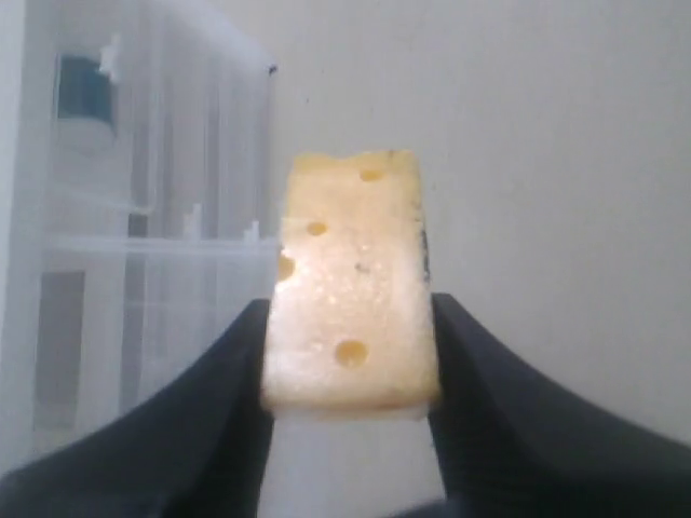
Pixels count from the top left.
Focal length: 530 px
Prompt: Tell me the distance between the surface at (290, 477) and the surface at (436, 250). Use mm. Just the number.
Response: 212

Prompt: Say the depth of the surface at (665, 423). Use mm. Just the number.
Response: 329

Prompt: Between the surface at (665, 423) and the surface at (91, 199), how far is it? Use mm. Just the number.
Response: 368

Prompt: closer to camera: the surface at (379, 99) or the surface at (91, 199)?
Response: surface at (91, 199)

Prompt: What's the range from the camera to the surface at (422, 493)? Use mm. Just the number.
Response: 380

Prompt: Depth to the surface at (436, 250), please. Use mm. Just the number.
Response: 404

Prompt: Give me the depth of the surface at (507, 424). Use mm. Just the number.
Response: 73

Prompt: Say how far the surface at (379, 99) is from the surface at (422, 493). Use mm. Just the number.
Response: 305

